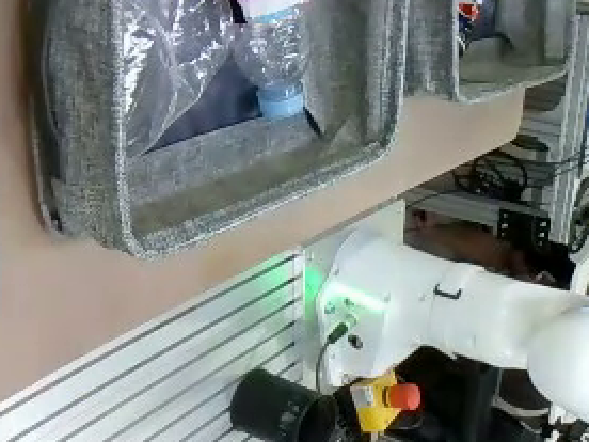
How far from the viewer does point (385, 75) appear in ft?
1.96

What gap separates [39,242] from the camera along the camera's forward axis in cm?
45.4

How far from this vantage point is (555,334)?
81.3cm

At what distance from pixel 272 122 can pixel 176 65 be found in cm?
16.0

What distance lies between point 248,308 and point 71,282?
42.7 cm

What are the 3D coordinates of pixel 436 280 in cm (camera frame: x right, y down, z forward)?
(17.1, 7.2, 92.5)

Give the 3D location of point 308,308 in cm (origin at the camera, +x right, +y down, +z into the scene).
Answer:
(1.7, 11.0, 97.4)

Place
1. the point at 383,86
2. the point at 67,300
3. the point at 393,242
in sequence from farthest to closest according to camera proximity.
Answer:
1. the point at 393,242
2. the point at 383,86
3. the point at 67,300

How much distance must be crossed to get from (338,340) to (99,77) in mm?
673

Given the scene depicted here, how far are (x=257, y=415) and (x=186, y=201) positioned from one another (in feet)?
1.47

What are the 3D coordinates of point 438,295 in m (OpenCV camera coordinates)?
(0.172, 0.089, 0.915)

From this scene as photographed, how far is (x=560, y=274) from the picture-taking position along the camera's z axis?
2.15m

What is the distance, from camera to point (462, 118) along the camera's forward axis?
2.908ft

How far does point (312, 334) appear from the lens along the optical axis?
98.9 cm

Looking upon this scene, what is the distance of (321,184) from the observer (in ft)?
1.78

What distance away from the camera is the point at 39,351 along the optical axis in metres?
0.47

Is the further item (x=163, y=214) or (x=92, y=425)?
(x=92, y=425)

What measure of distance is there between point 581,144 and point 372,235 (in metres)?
1.07

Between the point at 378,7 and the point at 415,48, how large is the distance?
105mm

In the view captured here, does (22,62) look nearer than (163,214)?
Yes

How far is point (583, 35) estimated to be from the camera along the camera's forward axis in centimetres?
182.7

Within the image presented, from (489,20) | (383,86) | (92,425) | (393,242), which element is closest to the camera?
(383,86)

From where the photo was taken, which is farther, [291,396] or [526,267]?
[526,267]
